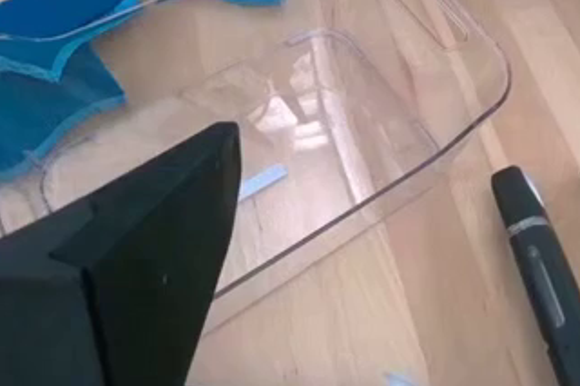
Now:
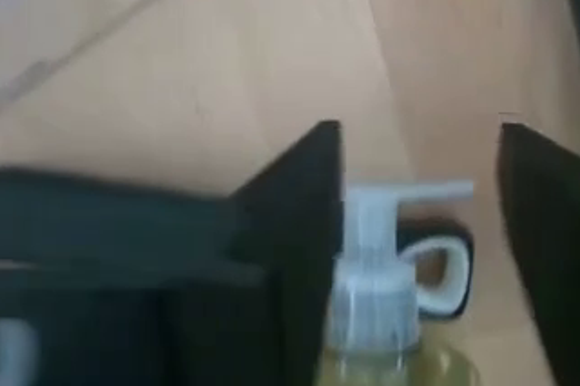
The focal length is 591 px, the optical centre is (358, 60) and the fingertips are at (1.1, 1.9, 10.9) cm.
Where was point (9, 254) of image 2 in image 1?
out of view
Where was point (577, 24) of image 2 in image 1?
[533, 308]
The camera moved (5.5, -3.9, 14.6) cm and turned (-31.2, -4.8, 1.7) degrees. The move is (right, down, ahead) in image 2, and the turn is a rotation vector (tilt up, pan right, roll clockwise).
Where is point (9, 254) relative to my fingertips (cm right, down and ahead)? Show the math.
Same point in image 1: out of view, so can't triangulate
Depth ≈ 17.4 cm
Right of the camera ≈ -10.4 cm
Down from the camera ≈ 5.8 cm
From the fingertips = (right, down, depth) − fingertips = (-10.4, 5.8, 17.4) − (1.1, 1.9, 10.9) = (-11.5, 3.9, 6.5) cm
Between the fingers? no
